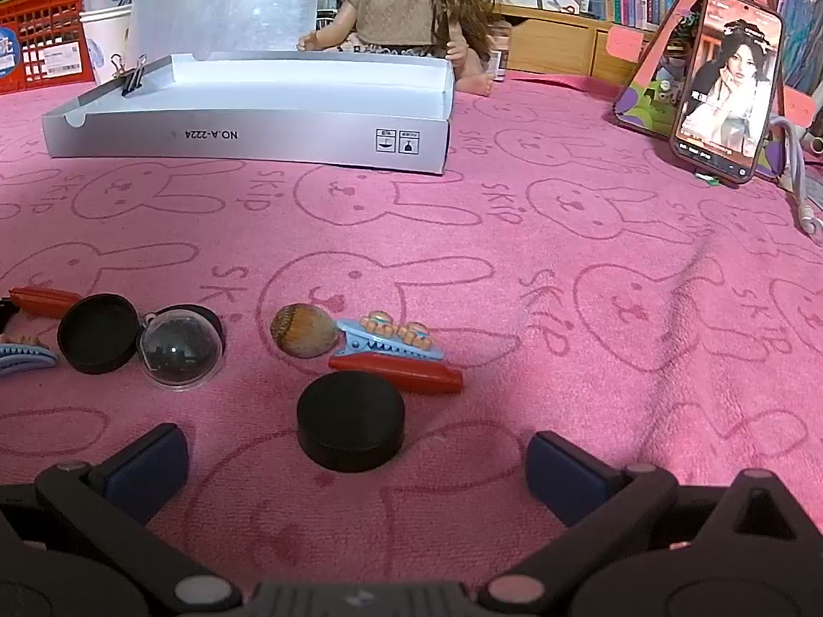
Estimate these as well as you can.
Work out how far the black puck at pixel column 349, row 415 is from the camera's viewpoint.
~15.9 centimeters
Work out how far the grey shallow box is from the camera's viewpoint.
~48.5 centimeters
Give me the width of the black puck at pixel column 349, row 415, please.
~3.2 centimeters
